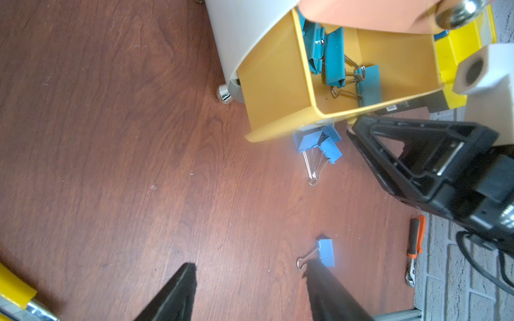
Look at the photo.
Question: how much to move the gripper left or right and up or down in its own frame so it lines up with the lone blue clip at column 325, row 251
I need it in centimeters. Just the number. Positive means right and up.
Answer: [13.7, -20.3]

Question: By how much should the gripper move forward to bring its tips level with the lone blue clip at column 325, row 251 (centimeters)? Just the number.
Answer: 17.2

